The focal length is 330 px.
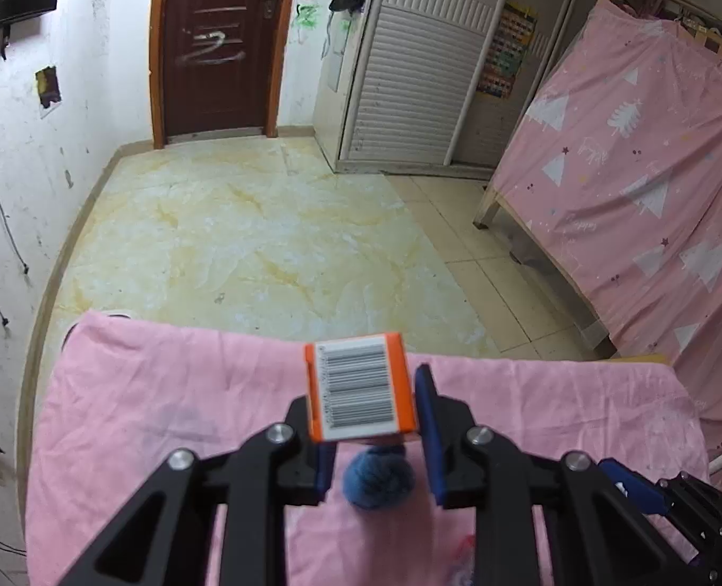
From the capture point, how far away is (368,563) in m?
0.12

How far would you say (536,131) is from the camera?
1246mm

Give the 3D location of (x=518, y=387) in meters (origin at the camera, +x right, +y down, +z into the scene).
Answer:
(0.106, 0.064, 0.198)

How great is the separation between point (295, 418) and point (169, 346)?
126 millimetres

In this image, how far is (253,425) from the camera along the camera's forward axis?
0.16m

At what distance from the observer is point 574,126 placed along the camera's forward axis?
1.08 m

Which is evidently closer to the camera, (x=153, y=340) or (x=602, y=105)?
(x=153, y=340)

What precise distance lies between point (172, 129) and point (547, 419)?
97.87 inches

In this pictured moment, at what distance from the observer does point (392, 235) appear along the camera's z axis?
5.086 ft

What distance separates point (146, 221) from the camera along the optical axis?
132.9 cm

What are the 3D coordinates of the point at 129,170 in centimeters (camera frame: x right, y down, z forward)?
(-149.4, -78.4, 161.0)

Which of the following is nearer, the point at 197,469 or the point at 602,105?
the point at 197,469

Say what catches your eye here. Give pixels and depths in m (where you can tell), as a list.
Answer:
- yellowish tiled floor [268, 238]: 1.392 m
- pink-covered table [161, 387]: 0.157 m
- orange box [361, 387]: 0.081 m
- pink bed curtain [666, 174]

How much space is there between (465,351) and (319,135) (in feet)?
5.51

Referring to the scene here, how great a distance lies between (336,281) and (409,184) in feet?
3.19

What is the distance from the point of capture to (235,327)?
1070 millimetres

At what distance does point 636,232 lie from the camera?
0.92 metres

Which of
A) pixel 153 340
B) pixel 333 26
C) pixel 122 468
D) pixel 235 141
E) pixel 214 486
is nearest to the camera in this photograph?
pixel 214 486
